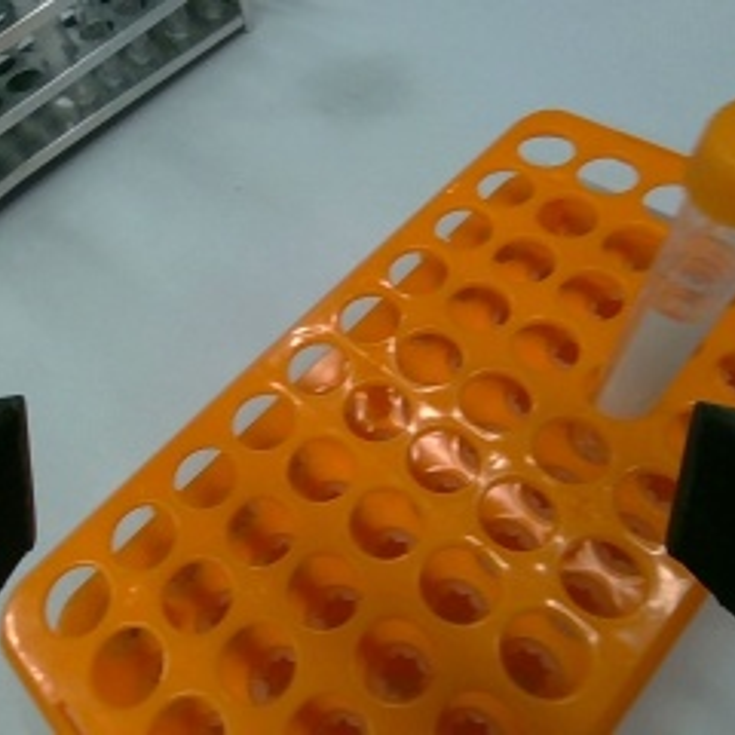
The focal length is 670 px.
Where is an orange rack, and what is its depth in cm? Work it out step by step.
Pixel: (375, 561)
Edges: (312, 307), (652, 673)
Span in the image = sqrt((652 - 312)^2 + (673 - 307)^2) = 500 px
True span ≈ 12.4 cm
Depth = focal length * true span / span in the image = 670 * 12.4 / 500 = 16.6 cm
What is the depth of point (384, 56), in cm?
34.6
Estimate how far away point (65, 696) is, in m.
0.156
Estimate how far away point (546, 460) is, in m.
0.167
